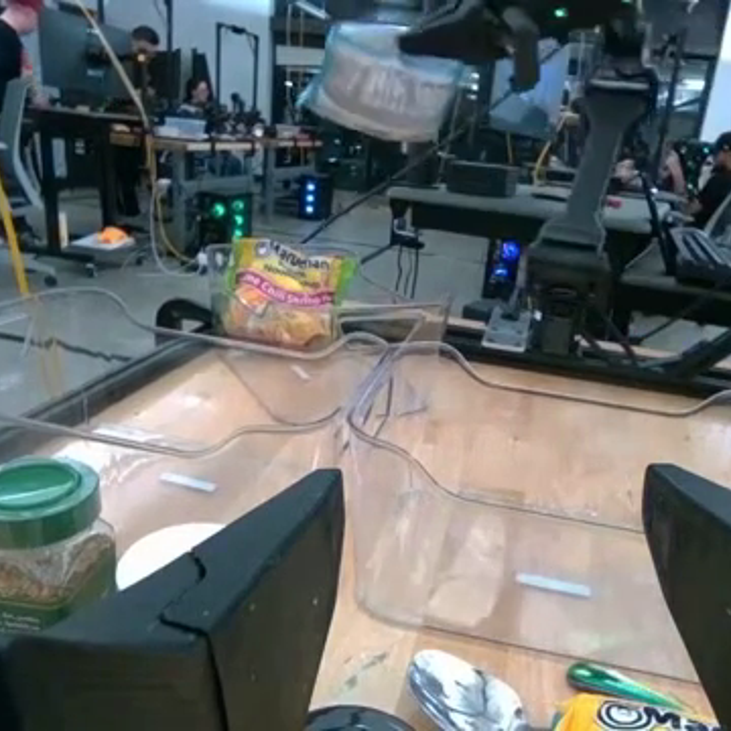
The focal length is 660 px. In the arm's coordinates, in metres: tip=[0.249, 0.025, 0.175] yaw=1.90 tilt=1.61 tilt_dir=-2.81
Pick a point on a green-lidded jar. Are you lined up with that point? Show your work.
Green-lidded jar: pixel (31, 569)
Where the gripper would land, going straight down: below the picture
Error right in the picture ≈ -0.138 m
Error up in the picture ≈ 0.099 m
Picture right, in the arm's axes = (cos(yaw), sin(yaw)) = (cos(1.90), sin(1.90)) = (-0.323, 0.946)
Picture up, in the arm's axes = (-sin(yaw), cos(yaw)) = (-0.946, -0.323)
Move = error right × picture right + error up × picture up = -0.138 × (-0.323, 0.946) + 0.099 × (-0.946, -0.323) = (-0.049, -0.163) m
Target = tip + move = (0.249, 0.025) + (-0.049, -0.163) = (0.200, -0.138) m
Length of the move = √((-0.049)² + (-0.163)²) = 0.170 m
Lined up (within 0.02 m)? 0.170 ≥ 0.02, so no
